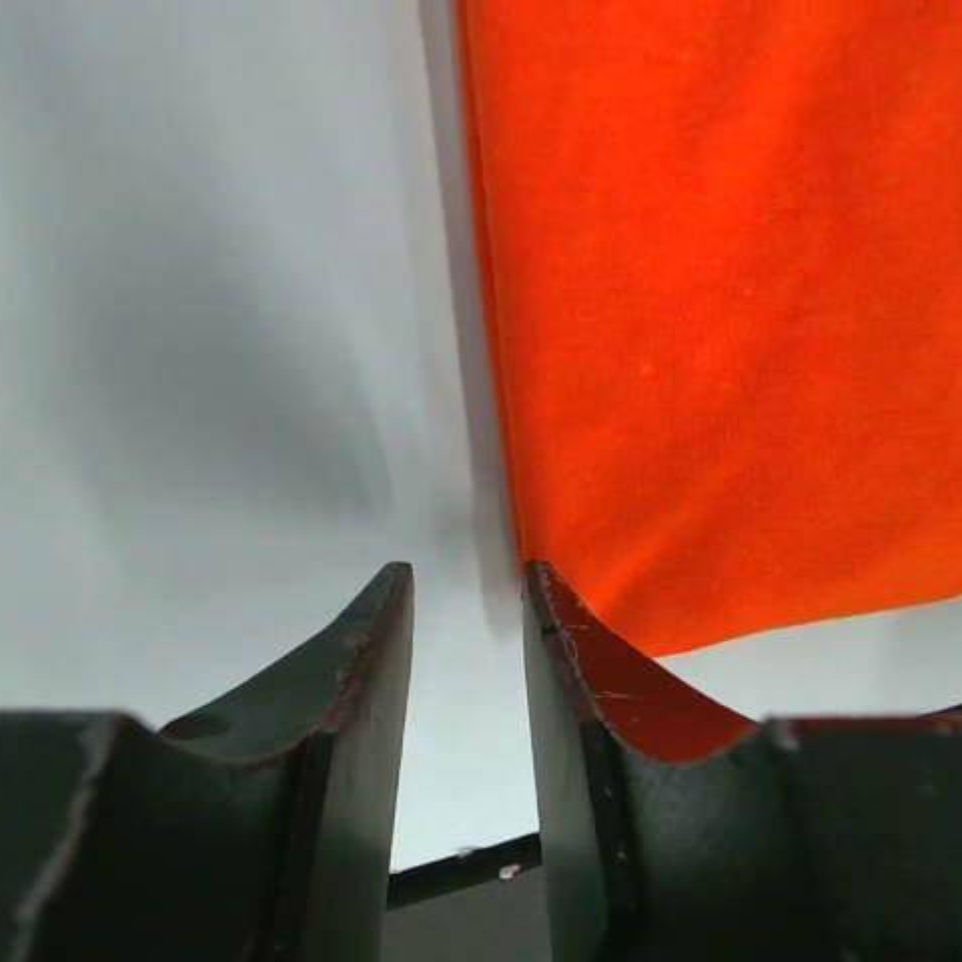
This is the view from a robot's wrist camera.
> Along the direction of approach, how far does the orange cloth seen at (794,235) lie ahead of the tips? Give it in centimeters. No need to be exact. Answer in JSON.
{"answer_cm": 5}
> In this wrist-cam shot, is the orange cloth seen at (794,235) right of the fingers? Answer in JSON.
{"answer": true}
